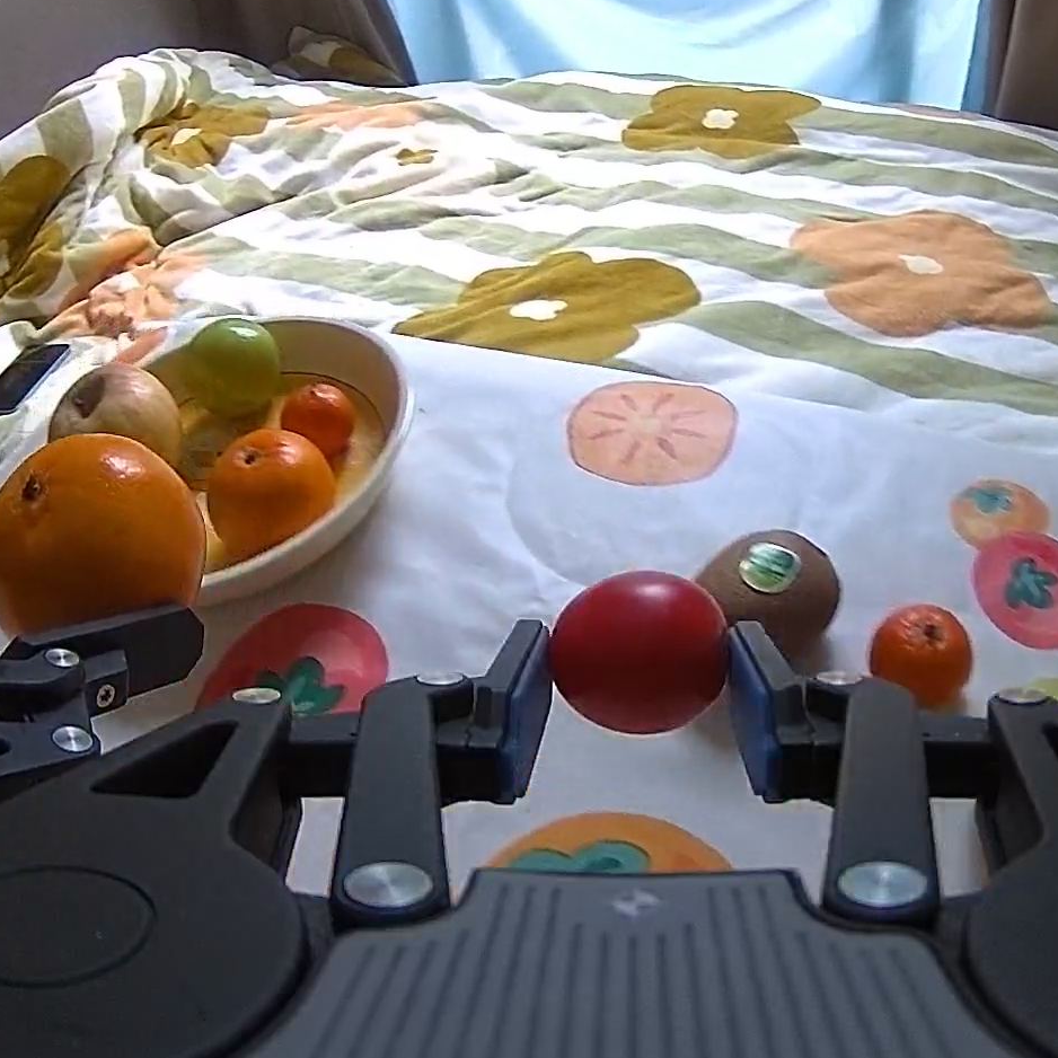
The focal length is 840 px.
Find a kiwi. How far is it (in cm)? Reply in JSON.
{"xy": [779, 581], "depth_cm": 28.2}
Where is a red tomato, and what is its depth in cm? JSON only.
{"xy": [635, 646], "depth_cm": 12.9}
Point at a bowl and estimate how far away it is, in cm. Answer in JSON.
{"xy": [353, 356], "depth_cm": 41.7}
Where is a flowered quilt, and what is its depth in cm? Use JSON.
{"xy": [949, 270], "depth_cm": 84.1}
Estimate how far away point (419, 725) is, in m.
0.09
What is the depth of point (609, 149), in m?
1.13
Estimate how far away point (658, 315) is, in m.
0.78
